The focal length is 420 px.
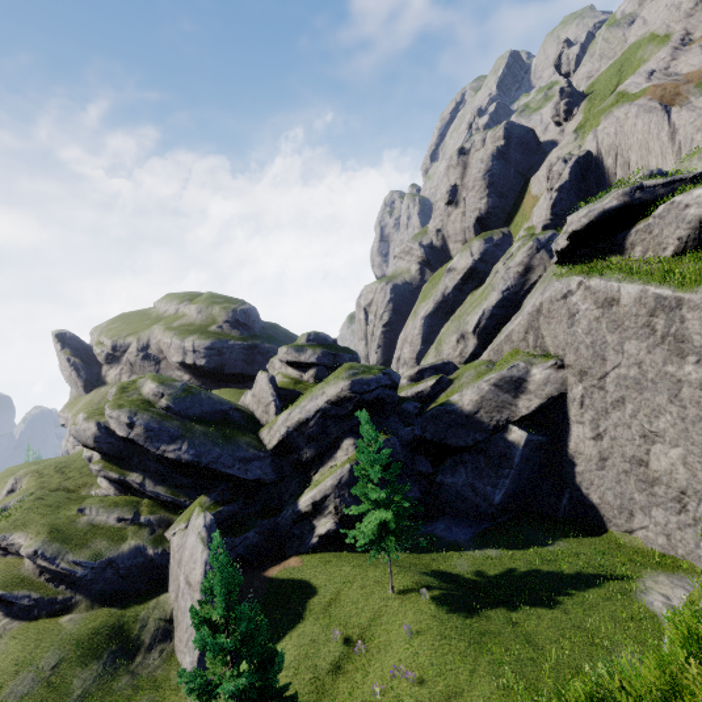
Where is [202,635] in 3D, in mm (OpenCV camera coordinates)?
(-4610, 8739, 12893)

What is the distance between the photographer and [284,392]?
39871 millimetres

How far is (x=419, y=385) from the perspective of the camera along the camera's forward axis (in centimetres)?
3891

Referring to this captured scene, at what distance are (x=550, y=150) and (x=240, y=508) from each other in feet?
243

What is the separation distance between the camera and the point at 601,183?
52.0 meters

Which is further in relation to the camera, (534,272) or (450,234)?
(450,234)

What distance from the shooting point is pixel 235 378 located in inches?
2333

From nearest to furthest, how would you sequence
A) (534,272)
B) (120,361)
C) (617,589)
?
(617,589)
(534,272)
(120,361)

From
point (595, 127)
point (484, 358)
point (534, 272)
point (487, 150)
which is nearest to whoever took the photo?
point (484, 358)

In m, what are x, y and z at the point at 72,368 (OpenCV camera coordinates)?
(-43.80, 2.59, 63.15)

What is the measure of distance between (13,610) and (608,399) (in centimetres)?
4287

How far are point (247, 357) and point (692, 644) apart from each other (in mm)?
55947

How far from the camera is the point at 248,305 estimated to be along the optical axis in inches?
2658

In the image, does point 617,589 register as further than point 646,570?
No

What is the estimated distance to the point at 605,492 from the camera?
101 ft

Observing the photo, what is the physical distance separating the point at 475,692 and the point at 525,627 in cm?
486

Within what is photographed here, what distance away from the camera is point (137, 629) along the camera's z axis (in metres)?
27.0

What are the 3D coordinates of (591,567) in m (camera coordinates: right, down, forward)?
(14.23, 12.89, 26.53)

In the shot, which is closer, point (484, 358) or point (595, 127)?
point (484, 358)

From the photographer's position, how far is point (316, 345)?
43349 mm

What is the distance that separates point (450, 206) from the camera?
75.1 metres

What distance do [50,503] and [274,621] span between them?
22.1m

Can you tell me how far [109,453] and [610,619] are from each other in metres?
36.1
